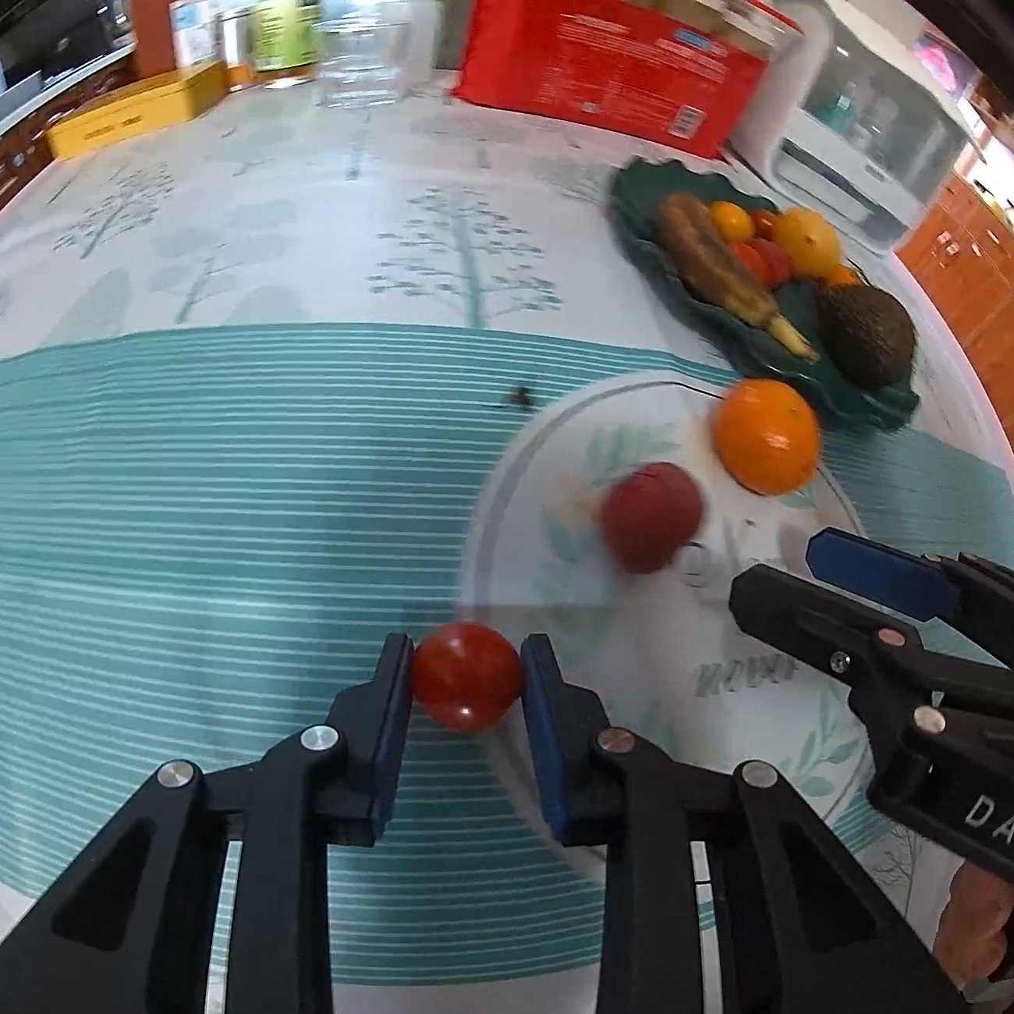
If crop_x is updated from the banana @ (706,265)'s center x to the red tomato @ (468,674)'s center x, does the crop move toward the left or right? left
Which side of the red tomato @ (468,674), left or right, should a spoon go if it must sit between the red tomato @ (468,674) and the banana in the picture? right
